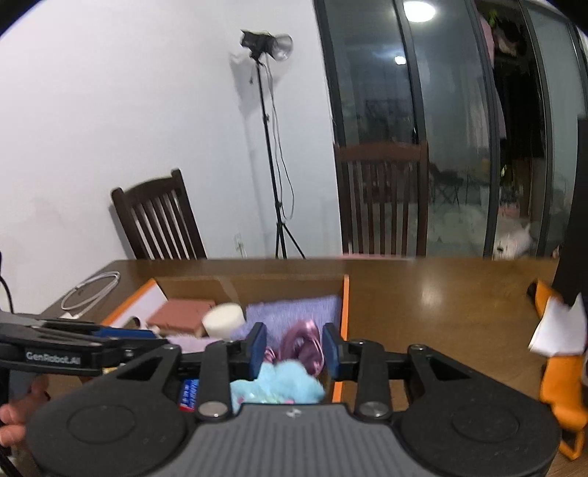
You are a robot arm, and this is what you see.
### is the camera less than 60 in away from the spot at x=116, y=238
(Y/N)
Y

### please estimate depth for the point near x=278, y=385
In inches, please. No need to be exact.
9

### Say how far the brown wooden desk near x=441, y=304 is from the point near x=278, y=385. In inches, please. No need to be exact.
11

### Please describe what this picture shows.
The picture shows black robotic gripper equipment in front of a brown table that holds an open box of assorted soft and solid items, with wooden chairs, a white wall and glass doors behind it.

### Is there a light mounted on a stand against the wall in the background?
Yes, there is.

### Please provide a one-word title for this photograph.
Workspace

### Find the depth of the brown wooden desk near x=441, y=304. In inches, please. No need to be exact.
15

